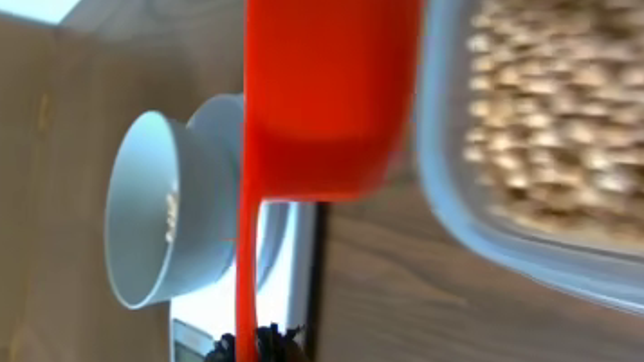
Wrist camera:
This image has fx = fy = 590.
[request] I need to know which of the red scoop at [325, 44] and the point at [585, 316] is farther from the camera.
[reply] the point at [585, 316]
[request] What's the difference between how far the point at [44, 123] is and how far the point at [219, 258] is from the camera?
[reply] 69 cm
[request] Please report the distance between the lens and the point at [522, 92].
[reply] 18 cm
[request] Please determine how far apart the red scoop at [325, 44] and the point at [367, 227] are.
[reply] 22 cm
